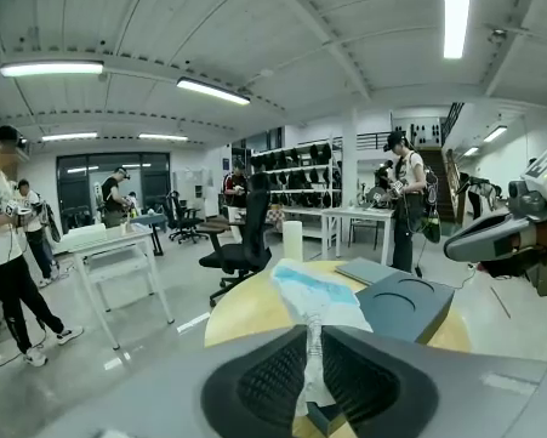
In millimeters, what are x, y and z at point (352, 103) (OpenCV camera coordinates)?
(1400, -2239, 3003)

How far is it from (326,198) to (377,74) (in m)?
2.244

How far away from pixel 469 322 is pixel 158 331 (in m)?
2.630

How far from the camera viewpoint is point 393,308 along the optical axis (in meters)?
0.246

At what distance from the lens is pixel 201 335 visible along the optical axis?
1.230 metres

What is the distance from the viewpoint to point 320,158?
309.9cm

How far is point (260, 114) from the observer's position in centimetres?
417.8

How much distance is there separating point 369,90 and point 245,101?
7.037ft

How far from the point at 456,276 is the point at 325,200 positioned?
234.9 centimetres

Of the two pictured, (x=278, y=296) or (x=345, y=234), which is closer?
(x=278, y=296)

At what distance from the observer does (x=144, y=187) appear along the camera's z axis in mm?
5224

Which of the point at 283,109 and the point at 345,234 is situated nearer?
the point at 345,234

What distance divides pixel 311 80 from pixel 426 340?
360.7 cm

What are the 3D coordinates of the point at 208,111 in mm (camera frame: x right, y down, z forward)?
(-1518, -2411, 3855)

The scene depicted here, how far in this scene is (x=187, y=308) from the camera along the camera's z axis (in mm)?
1590

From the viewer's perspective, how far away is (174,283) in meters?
2.121

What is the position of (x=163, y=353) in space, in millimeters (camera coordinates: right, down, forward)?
(-812, 900, 1023)

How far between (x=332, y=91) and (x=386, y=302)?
382.6 cm

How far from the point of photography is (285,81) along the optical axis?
2.806 m

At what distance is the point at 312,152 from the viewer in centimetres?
315.3

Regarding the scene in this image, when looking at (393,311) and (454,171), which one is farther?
(454,171)

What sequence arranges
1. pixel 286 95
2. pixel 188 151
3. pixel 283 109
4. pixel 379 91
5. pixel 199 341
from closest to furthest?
1. pixel 199 341
2. pixel 379 91
3. pixel 286 95
4. pixel 283 109
5. pixel 188 151

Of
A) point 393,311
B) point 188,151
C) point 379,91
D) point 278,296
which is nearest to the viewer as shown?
point 393,311
